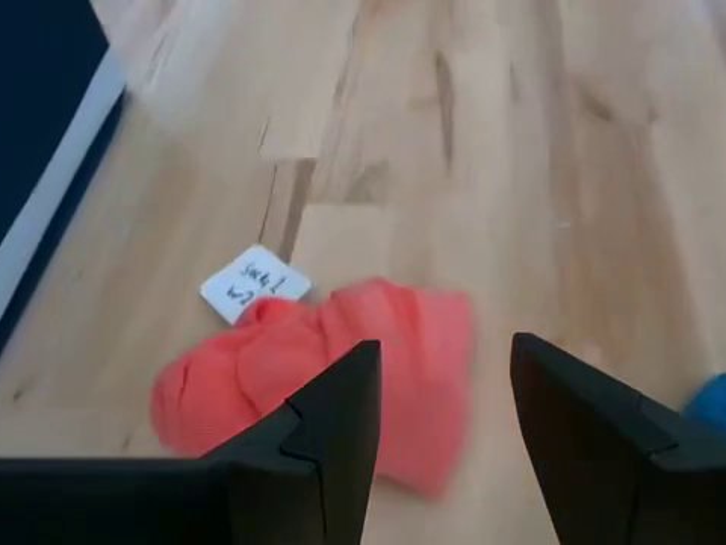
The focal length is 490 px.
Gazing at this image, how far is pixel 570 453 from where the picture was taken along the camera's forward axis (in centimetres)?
7.6

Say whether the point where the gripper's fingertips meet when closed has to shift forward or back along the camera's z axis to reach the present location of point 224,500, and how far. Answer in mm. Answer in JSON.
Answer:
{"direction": "back", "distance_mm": 72}

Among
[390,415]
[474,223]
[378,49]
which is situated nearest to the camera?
[390,415]

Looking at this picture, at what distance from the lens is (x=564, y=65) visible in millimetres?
282

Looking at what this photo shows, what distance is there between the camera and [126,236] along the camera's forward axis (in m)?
0.256

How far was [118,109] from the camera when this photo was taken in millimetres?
306

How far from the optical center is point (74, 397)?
0.691 ft

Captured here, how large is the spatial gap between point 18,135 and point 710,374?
30.7cm

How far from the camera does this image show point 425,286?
214mm

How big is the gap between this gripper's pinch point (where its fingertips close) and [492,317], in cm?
9.9

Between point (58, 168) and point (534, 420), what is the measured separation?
25.8 centimetres

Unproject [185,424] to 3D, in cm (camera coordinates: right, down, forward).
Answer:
(-5.7, 4.9, 16.2)

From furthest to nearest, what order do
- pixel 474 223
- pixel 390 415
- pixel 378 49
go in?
1. pixel 378 49
2. pixel 474 223
3. pixel 390 415

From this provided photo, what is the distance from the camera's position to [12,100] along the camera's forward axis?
0.227 m

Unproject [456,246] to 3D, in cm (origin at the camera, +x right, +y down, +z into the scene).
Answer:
(4.3, -1.2, 22.3)

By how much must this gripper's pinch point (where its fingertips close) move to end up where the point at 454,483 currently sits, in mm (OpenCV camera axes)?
(13, 54, 60)

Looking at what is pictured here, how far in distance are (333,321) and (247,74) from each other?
0.702ft

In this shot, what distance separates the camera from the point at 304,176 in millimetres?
262

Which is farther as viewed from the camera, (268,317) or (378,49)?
(378,49)

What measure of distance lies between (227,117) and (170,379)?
0.182 metres

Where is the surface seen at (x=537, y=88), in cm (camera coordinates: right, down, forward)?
(10.1, -10.6, 27.5)

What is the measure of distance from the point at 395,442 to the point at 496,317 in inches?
2.93

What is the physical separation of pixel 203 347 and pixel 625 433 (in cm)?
14.5

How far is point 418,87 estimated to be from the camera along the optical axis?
0.952 ft

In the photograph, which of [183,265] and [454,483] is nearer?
[454,483]

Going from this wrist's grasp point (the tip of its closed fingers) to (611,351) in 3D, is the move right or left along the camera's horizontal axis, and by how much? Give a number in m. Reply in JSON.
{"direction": "right", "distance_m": 0.079}
